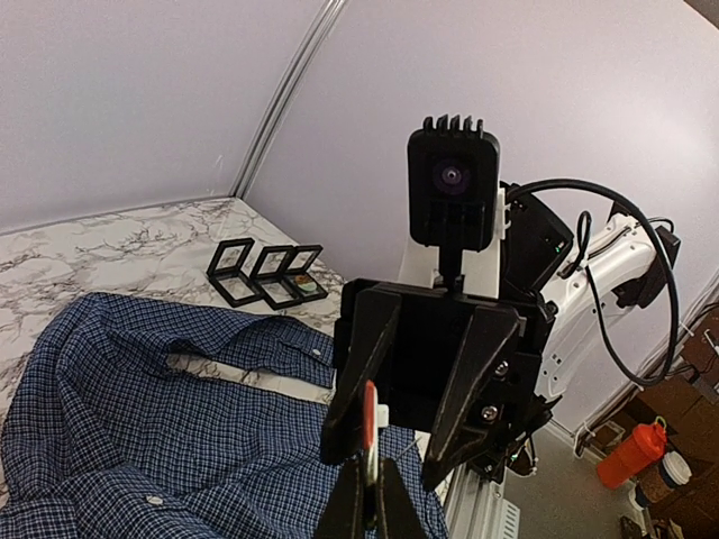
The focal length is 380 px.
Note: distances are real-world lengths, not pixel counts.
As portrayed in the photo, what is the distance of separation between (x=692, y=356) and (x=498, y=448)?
48.5cm

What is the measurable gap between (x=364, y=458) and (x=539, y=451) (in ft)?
2.300

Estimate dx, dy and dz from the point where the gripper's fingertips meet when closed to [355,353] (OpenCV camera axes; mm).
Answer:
(-5, -26, 42)

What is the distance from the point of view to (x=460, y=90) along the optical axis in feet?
2.217

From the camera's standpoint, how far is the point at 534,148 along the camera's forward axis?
2.134 feet

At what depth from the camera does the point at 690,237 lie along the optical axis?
1.828 ft

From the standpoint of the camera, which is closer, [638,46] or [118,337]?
[118,337]

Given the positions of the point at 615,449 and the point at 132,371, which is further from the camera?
the point at 615,449

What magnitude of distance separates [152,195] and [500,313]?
73.1 cm

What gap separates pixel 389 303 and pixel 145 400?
1.087 feet

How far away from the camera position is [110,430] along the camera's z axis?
292mm

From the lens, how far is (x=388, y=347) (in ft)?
0.511

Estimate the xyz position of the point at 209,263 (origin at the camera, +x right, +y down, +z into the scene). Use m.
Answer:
(-0.270, -0.024, 0.613)

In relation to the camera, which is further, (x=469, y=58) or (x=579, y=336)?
(x=469, y=58)

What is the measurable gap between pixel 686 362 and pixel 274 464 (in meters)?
0.807

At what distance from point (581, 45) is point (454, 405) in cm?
76.4

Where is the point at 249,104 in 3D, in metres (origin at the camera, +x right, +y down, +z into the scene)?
(-0.258, -0.380, 0.752)

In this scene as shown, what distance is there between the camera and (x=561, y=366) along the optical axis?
46.7 cm

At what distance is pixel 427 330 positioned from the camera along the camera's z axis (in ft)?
0.550

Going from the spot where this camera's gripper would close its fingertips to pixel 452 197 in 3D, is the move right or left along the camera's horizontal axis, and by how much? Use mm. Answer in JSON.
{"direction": "right", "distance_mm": 34}

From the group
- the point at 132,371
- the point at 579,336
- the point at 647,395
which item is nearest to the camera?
the point at 132,371

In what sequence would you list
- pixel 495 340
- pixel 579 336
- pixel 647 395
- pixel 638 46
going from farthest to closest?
pixel 647 395 > pixel 638 46 > pixel 579 336 > pixel 495 340

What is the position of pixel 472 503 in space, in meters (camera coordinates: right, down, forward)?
(0.147, 0.316, 0.452)

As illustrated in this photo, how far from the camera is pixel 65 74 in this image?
35.8 cm

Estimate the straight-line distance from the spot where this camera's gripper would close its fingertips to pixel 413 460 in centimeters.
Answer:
43.0

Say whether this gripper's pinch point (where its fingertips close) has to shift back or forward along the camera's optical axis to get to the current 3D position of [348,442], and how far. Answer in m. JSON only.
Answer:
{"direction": "forward", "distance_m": 0.020}

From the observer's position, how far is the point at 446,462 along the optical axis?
0.103m
